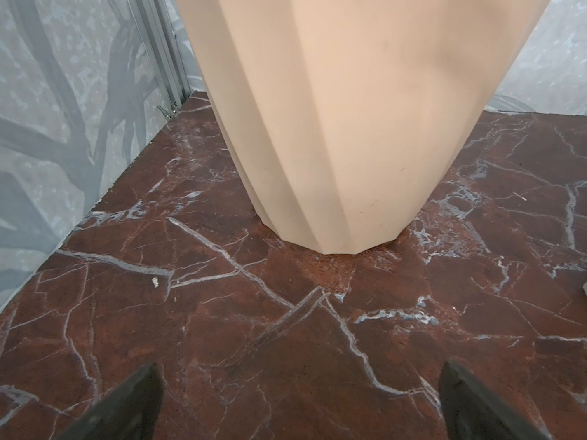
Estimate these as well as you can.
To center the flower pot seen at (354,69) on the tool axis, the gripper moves 2.0 cm right and 8.8 cm up.
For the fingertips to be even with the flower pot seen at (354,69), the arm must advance 5.3 cm.
